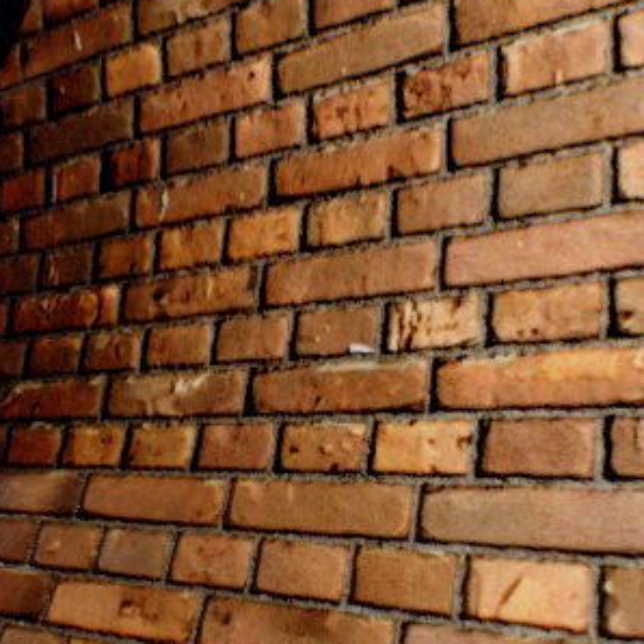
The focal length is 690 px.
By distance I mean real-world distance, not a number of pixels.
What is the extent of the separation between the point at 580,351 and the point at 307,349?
405 millimetres

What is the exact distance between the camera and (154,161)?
1391 millimetres

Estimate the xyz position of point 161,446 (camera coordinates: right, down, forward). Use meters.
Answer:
(-0.28, 0.22, 1.16)

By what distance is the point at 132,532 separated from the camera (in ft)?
3.59

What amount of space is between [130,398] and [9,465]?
12.1 inches

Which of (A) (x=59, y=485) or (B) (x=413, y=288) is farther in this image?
(A) (x=59, y=485)

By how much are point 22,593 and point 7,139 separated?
39.4 inches

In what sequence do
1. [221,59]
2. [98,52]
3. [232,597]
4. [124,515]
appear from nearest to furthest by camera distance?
[232,597] < [124,515] < [221,59] < [98,52]

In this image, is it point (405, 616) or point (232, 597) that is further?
point (232, 597)

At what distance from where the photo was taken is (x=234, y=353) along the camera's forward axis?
1.17m

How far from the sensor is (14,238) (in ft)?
5.05

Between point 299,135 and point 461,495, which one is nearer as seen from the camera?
point 461,495

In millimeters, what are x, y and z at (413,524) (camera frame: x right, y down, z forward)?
(122, 276, 899)

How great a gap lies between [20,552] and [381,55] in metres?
1.04

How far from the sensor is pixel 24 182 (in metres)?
1.56

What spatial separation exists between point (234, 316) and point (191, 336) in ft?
0.30

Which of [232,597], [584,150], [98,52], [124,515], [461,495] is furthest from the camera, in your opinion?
[98,52]

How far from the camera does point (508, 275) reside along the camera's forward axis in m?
1.00

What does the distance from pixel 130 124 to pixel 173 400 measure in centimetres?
58

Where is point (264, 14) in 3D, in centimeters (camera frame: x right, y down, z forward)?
(-10, -51, 132)

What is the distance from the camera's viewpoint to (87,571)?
109 cm

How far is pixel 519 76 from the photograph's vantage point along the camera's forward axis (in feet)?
3.57

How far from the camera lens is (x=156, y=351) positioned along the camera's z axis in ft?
4.11
